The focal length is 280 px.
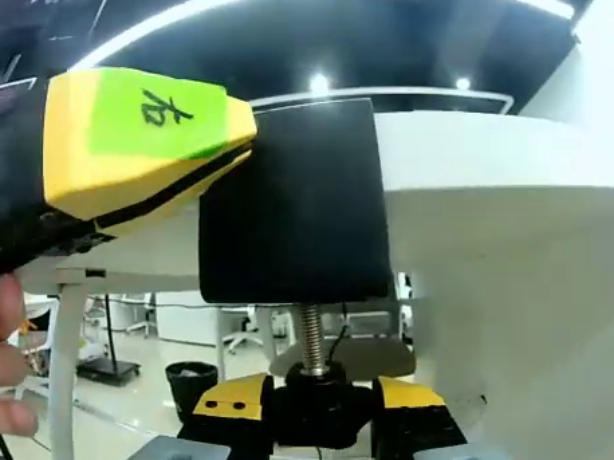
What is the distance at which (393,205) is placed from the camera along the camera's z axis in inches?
3.21

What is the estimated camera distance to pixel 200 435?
5.9 centimetres

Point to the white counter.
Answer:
[515,207]

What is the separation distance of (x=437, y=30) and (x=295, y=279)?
322.9 centimetres

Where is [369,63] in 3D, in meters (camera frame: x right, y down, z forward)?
(0.669, -1.882, 2.734)

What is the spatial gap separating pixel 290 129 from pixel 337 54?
3.151 m

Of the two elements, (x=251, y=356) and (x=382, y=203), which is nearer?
(x=382, y=203)

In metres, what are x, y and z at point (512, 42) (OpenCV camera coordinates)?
(2.267, -2.184, 2.013)

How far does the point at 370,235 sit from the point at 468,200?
0.039m

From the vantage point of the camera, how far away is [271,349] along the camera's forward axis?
34.35 inches

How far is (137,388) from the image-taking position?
1.144 meters

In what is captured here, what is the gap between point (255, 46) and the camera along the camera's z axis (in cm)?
239.1

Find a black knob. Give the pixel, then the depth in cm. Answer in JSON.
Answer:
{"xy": [314, 405], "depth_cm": 8.0}

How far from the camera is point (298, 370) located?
0.089 meters

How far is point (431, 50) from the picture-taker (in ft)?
8.029

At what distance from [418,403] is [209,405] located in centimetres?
6.9

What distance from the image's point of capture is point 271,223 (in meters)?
0.069

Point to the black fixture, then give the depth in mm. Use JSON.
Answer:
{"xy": [294, 207], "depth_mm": 69}

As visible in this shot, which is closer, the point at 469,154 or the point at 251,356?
the point at 469,154

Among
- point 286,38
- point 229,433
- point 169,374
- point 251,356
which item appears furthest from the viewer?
point 286,38
